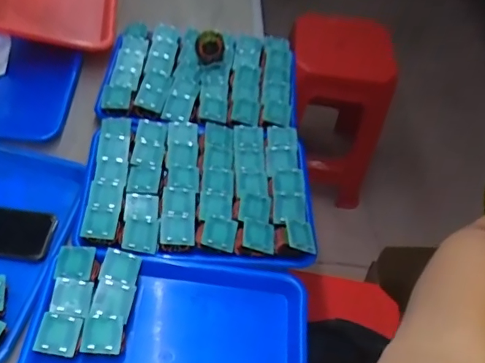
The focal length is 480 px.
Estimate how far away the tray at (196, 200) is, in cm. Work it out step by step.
Endpoints: (86, 184), (310, 204)
Real span ≈ 32.7 cm
Span in the image = √((310 − 86)² + (204 − 184)²) = 225 px
Distance = focal length × real span / span in the image = 480 × 32.7 / 225 = 69.8 cm
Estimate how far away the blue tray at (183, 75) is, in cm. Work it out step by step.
Endpoints: (107, 69), (293, 84)
Real span ≈ 32.7 cm
Span in the image = √((293 − 107)² + (84 − 69)²) = 187 px
Distance = focal length × real span / span in the image = 480 × 32.7 / 187 = 83.9 cm
